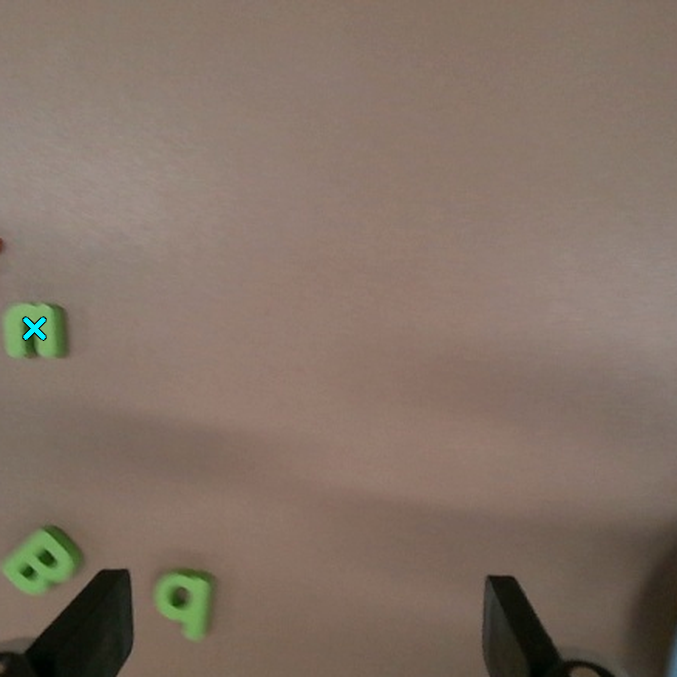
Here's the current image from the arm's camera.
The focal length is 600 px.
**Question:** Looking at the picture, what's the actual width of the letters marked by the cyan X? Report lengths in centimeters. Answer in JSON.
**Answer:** {"value_cm": 2.7}

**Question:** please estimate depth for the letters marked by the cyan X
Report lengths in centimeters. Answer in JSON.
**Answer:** {"value_cm": 27.3}

